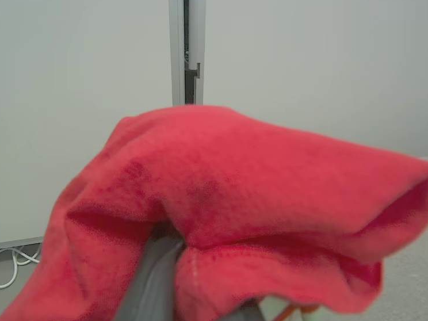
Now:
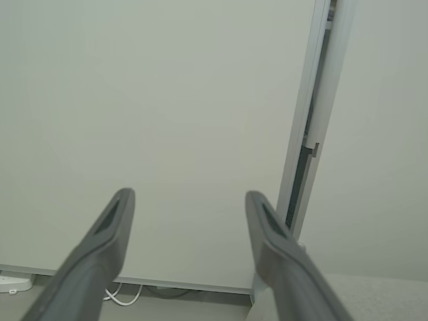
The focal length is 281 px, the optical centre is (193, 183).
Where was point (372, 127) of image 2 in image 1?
[246, 40]
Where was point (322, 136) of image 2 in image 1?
[201, 54]
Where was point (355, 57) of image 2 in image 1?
out of view
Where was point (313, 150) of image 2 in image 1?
[196, 71]
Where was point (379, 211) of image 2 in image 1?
[266, 122]
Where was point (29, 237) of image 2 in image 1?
out of view
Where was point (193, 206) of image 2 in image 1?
[91, 149]
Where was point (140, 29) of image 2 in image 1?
out of view
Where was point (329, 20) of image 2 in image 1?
out of view
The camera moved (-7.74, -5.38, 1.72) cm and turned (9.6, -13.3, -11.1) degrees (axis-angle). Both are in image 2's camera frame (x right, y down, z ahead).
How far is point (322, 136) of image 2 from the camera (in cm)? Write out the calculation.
Same point in image 1: (201, 54)
Lens distortion: small
With the camera's turn undone = (201, 54) rotated by (-9.6, 13.3, 11.1) degrees = (285, 113)
Parallax in x = 285 − 322 = -37 px
Pixels from centre = 285 − 193 = 92 px
Depth = (focal length × move right − pixels from centre × move ahead) ÷ parallax = (281 × (-7.74) − 92 × 1.72) ÷ (-37) = (-2174.94 − 158.24) ÷ (-37) = -2333.18 ÷ (-37) = 63.1 cm
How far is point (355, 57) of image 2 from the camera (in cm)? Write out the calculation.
Same point in image 1: out of view, so can't triangulate
Depth by eye ≈ 57.2 cm
